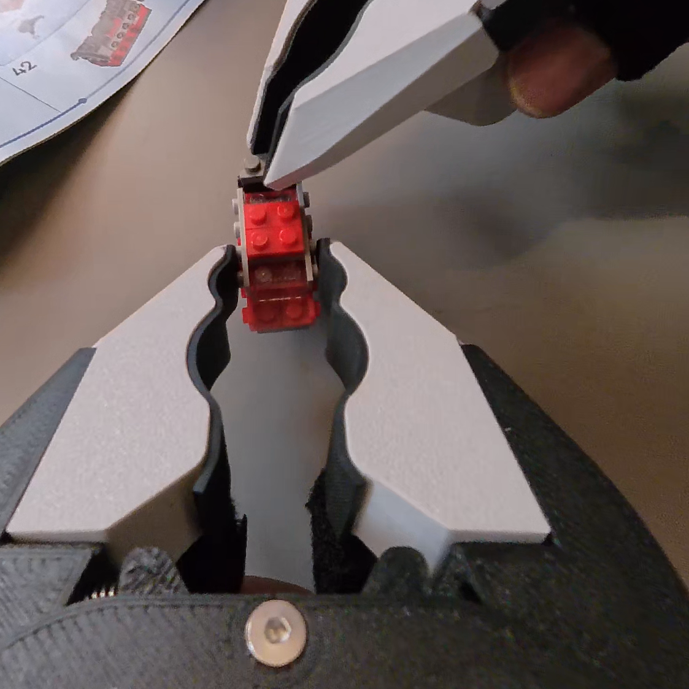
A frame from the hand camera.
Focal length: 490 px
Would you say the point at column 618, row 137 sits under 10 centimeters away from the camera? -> no
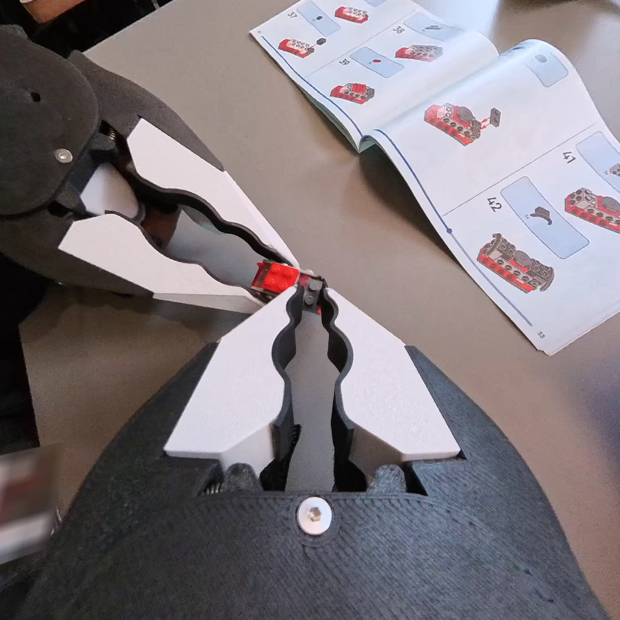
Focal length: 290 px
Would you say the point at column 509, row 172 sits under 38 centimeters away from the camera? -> yes
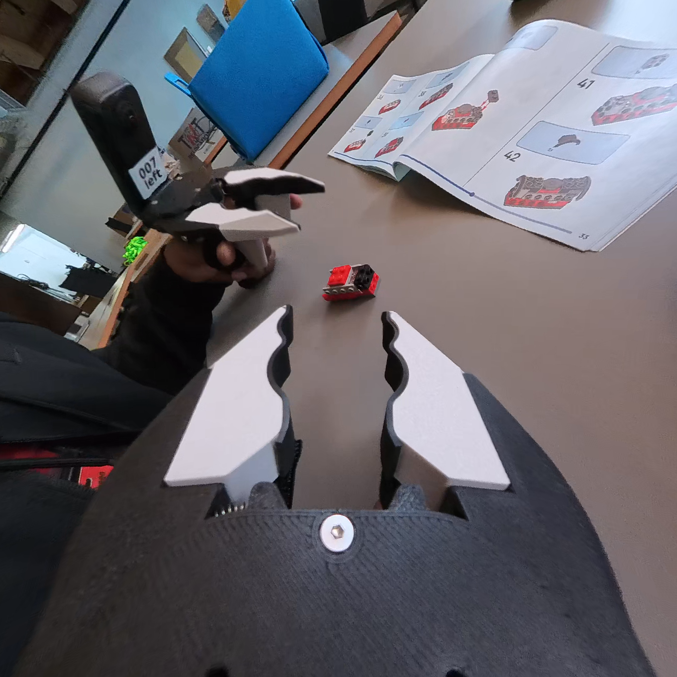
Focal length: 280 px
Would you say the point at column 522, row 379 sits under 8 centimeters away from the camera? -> no
